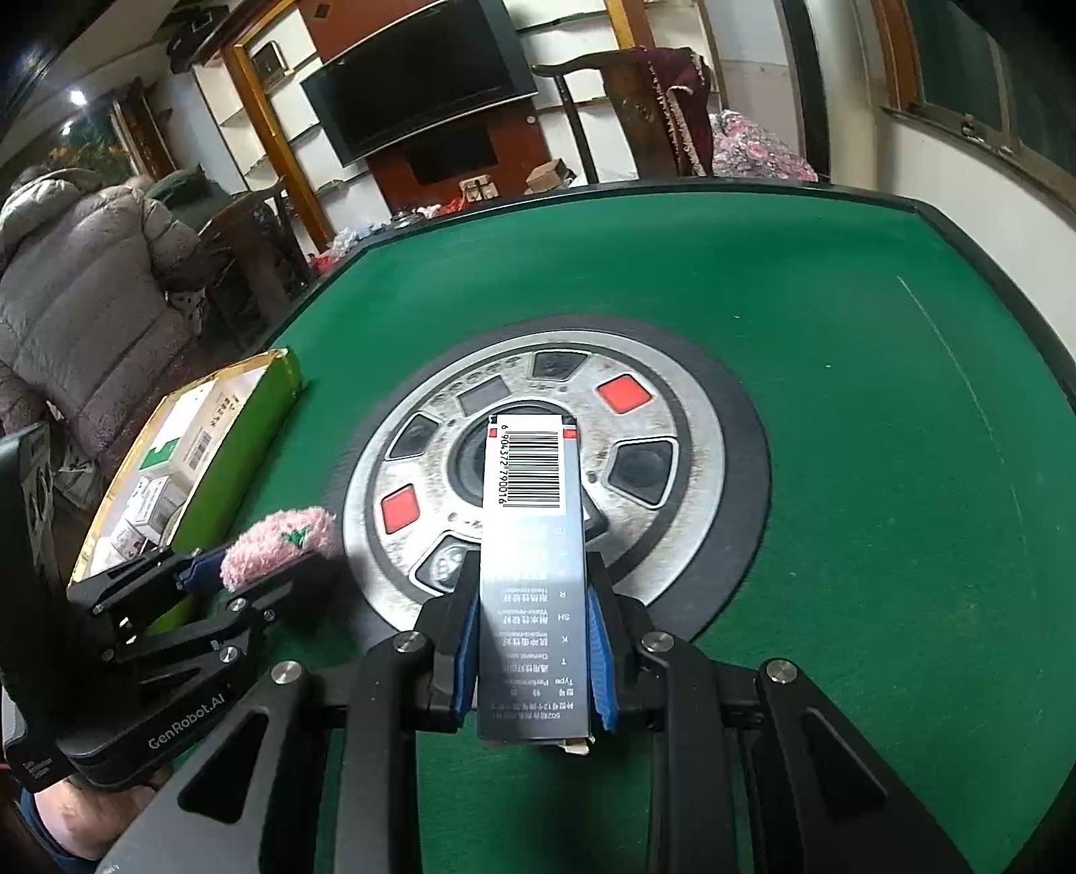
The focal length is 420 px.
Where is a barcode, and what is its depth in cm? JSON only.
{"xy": [530, 468], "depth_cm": 11.9}
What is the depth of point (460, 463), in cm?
21.2
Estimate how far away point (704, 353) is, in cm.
21.4
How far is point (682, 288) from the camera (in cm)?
26.2
